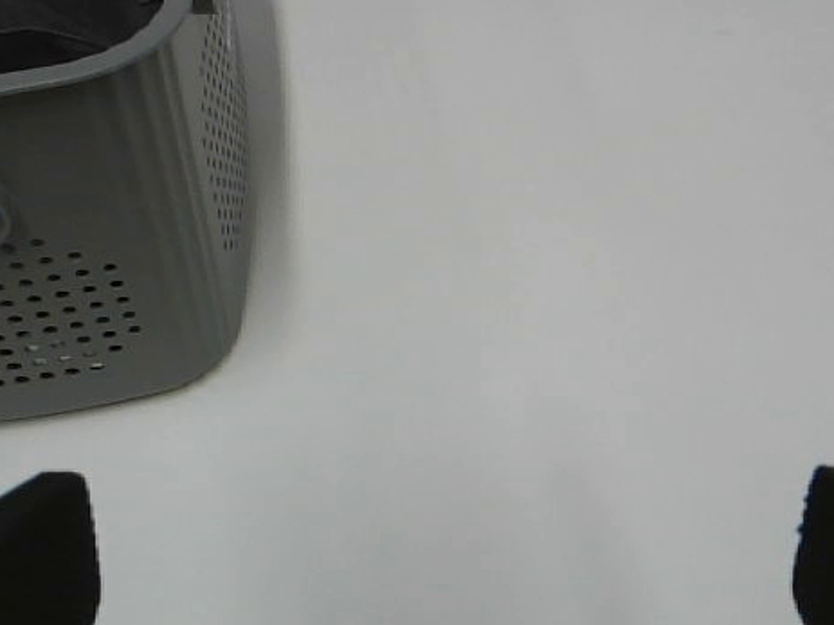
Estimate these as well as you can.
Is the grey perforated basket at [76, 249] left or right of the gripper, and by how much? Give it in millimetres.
138 millimetres left.
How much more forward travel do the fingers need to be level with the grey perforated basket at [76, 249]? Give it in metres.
0.223 metres.
